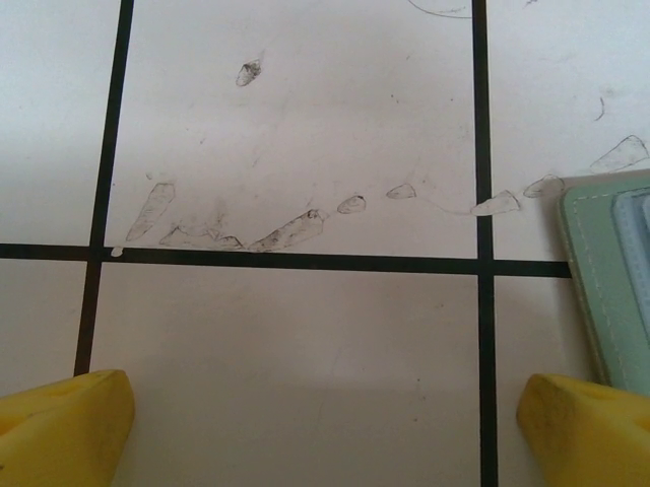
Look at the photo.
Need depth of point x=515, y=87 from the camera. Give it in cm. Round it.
11 centimetres
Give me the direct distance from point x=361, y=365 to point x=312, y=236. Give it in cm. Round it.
3 centimetres
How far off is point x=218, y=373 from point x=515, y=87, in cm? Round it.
11 centimetres
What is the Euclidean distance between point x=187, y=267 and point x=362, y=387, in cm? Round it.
5 centimetres
